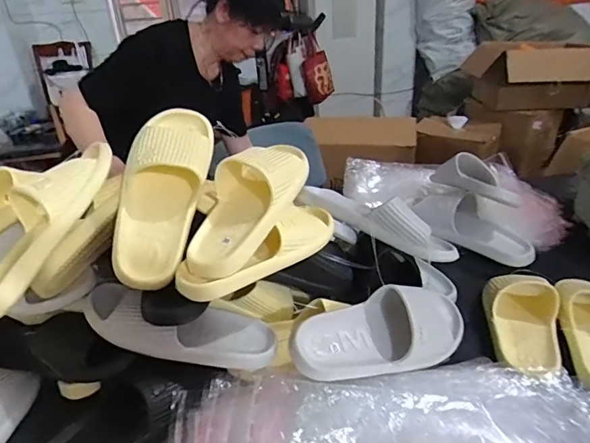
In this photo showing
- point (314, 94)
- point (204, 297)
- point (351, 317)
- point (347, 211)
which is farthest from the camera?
point (314, 94)

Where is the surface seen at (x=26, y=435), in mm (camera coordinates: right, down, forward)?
(-336, 267, 550)

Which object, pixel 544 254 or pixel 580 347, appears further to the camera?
pixel 544 254

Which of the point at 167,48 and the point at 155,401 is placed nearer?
the point at 155,401

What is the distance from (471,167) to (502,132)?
171.0 cm

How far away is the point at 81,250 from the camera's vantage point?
55.3 cm

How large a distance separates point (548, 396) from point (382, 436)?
21.3 centimetres

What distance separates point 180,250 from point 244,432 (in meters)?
0.229

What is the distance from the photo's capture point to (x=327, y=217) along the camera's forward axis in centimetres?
65.1

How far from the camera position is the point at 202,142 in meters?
0.611

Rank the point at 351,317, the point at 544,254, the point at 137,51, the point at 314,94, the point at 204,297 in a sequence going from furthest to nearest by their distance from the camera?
the point at 314,94 > the point at 137,51 > the point at 544,254 > the point at 351,317 > the point at 204,297

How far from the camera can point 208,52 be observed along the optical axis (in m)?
1.161

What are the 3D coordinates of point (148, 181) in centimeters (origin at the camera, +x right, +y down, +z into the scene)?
(-19.7, -5.3, 58.9)

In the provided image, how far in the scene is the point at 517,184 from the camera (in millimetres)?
1036

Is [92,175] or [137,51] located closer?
[92,175]

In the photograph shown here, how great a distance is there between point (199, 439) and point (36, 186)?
35.9 centimetres

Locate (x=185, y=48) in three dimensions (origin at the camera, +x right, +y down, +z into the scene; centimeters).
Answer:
(-27.9, -44.0, 111.7)

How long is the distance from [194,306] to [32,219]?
0.848 feet

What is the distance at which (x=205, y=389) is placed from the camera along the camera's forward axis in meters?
0.558

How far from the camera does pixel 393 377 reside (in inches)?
21.87

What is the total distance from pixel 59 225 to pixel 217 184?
0.201 meters

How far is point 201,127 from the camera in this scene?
0.627 metres

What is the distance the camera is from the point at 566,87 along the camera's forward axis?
2334 millimetres
